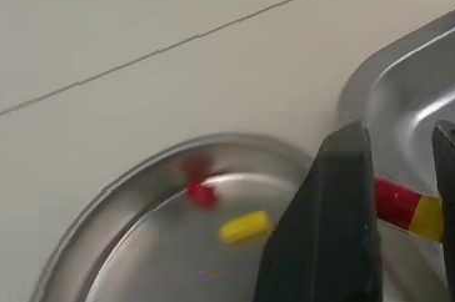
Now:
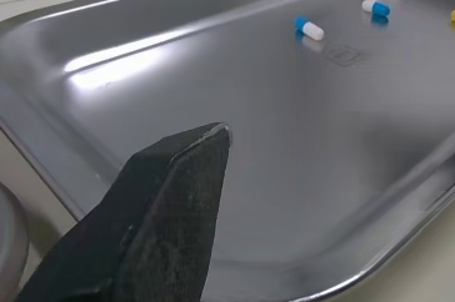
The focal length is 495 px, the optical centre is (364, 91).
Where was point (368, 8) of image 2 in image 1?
out of view
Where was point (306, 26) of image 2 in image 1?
out of view
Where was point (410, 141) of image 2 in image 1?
out of view
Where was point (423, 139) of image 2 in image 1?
out of view
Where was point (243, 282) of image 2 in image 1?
out of view
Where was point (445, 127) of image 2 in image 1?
out of view
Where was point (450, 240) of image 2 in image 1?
out of view
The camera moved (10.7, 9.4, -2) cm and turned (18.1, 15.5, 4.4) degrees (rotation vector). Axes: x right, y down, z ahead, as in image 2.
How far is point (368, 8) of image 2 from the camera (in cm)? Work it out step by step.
In image 1: out of view, so can't triangulate
Estimated depth ~ 32.3 cm
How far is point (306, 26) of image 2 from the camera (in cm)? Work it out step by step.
In image 1: out of view, so can't triangulate
Estimated depth ~ 28.5 cm
